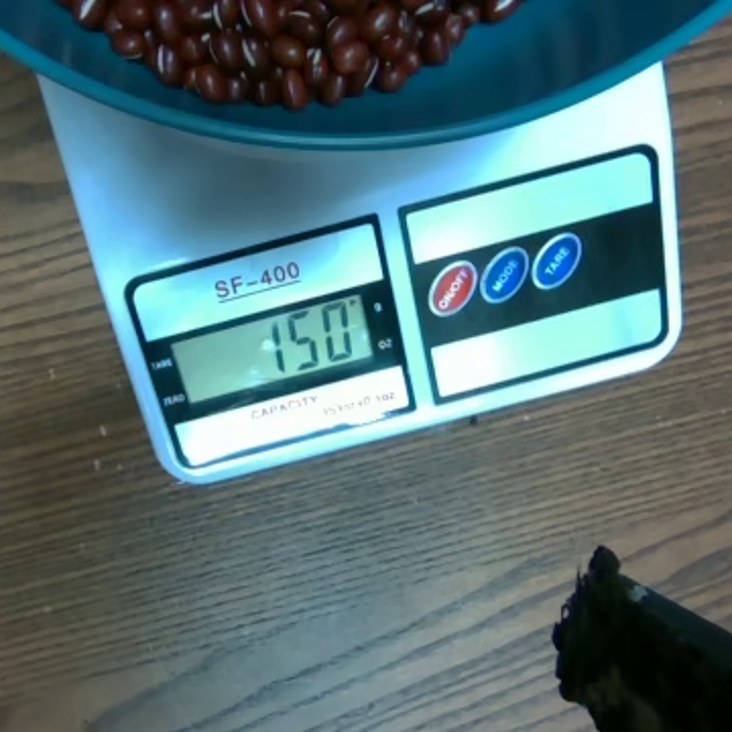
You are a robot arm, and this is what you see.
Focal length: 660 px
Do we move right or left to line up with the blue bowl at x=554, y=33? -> right
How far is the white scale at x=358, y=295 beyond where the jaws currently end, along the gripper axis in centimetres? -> 9.6
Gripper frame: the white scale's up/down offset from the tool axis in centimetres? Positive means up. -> 1.2
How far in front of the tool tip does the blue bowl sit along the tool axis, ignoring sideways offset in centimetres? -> 6.5
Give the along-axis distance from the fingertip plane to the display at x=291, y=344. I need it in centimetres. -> 9.3
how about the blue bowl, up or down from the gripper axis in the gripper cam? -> up
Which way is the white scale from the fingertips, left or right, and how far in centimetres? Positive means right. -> 2.4
